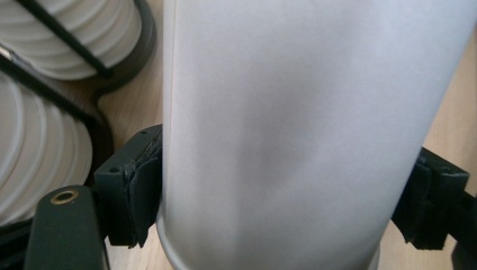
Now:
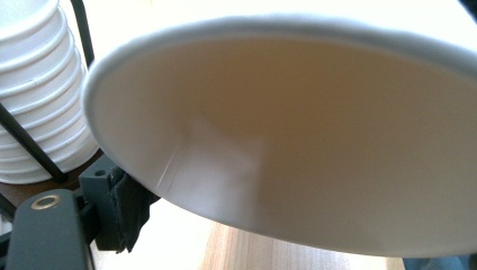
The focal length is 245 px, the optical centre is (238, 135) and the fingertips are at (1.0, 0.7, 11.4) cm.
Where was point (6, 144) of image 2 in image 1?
[43, 35]
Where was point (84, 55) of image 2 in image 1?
out of view
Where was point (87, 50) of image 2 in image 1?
out of view
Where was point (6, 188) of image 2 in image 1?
[54, 82]
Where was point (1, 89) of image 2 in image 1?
out of view
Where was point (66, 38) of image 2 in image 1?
out of view
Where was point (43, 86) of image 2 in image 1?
out of view
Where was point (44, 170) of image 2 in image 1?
[88, 65]
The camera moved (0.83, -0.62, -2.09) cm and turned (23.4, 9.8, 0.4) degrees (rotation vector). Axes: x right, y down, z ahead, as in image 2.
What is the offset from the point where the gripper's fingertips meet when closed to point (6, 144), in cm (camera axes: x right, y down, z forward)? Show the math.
Match in image 1: (43, 35)
Lens distortion: small
Corrected for the turn = (43, 35) rotated by (-23.4, -9.8, -0.4) degrees = (-16, 135)
Disparity in x = -16 - 6 = -22 px
Pixels from centre = -16 - 238 = -254 px
Depth = (focal length · move right - pixels from centre · move ahead) / disparity = (245 · 0.83 - (-254) · (-2.09)) / (-22) = (203.35 - 530.86) / (-22) = -327.51 / (-22) = 14.9 cm
Right of the camera ≈ -14.3 cm
Down from the camera ≈ 0.6 cm
From the fingertips = (right, down, depth) - fingertips = (-14.3, 0.6, 14.9) - (1.0, 0.7, 11.4) = (-15.3, -0.1, 3.5) cm
Would the fingertips close on that exact spot? no
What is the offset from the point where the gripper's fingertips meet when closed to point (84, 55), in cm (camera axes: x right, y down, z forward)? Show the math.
Match in image 1: out of view, so can't triangulate
Depth by eye ≈ 17.7 cm
Right of the camera = (x - centre x) · depth / focal length = (84 - 238) · 17.7 / 245 = -11.1 cm
Down from the camera = (y - centre y) · depth / focal length = (55 - 135) · 17.7 / 245 = -5.8 cm
From the fingertips = (right, down, depth) - fingertips = (-11.1, -5.8, 17.7) - (1.0, 0.7, 11.4) = (-12.1, -6.5, 6.3) cm
Would the fingertips close on that exact spot? no
